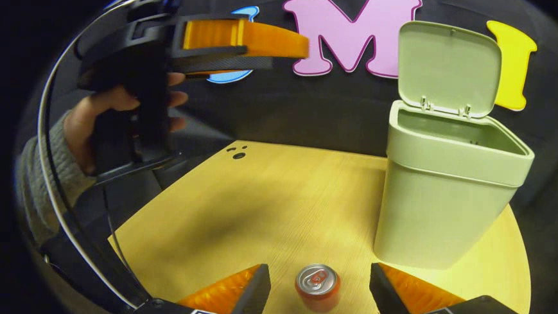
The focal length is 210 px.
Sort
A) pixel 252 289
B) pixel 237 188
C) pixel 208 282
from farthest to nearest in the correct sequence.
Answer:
pixel 237 188 > pixel 208 282 > pixel 252 289

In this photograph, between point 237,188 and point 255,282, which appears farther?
point 237,188

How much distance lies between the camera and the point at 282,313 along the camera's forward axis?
9.45 inches

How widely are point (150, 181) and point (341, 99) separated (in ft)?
2.996

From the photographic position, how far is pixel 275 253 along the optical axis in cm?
36.7

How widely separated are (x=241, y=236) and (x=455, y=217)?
0.411m

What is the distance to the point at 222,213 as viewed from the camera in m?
0.514

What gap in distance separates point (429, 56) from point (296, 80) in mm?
391

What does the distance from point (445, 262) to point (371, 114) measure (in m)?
0.468

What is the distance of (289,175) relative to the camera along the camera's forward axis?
627 millimetres

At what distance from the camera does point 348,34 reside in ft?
1.327

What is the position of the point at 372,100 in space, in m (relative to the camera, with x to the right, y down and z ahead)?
(0.244, -0.183, 0.505)

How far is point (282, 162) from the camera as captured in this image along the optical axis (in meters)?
0.713

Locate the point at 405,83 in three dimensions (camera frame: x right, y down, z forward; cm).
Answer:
(21.0, -15.6, 29.2)

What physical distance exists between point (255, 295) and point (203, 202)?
20.64 inches

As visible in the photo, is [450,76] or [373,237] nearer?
[450,76]

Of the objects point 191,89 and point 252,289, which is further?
point 191,89

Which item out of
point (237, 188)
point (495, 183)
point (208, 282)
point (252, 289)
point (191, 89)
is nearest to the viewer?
point (252, 289)

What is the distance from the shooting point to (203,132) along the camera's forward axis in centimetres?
94.4

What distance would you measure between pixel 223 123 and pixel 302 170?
45.1cm

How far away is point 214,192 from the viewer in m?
0.617

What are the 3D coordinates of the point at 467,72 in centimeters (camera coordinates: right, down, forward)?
(29.4, -18.1, 20.6)

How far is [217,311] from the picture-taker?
7.3cm
